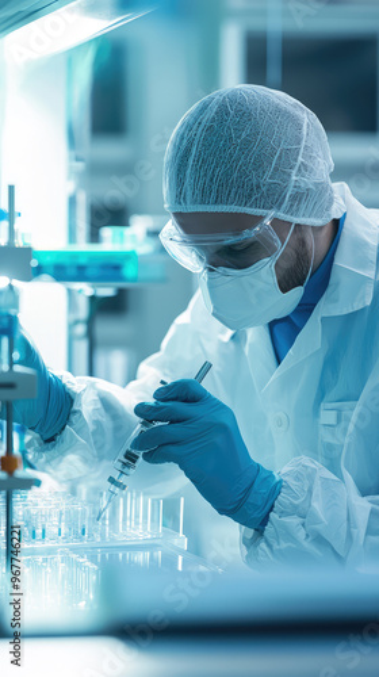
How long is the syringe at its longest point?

22 cm

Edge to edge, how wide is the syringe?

2 cm

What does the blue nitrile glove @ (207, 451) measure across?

8 cm

